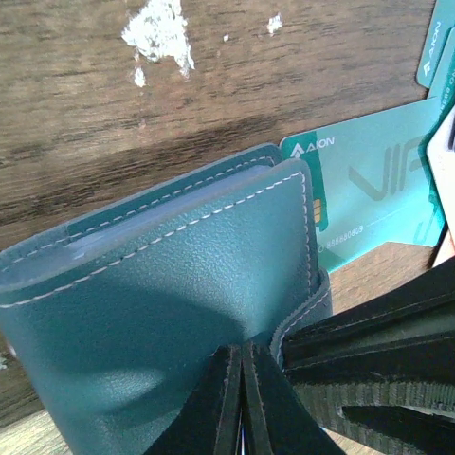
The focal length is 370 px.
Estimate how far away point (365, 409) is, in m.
0.094
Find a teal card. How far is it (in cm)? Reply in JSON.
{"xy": [370, 160], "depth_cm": 13.2}
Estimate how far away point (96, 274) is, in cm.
6.6
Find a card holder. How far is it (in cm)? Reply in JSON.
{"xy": [115, 303], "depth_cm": 7.0}
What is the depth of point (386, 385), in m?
0.079
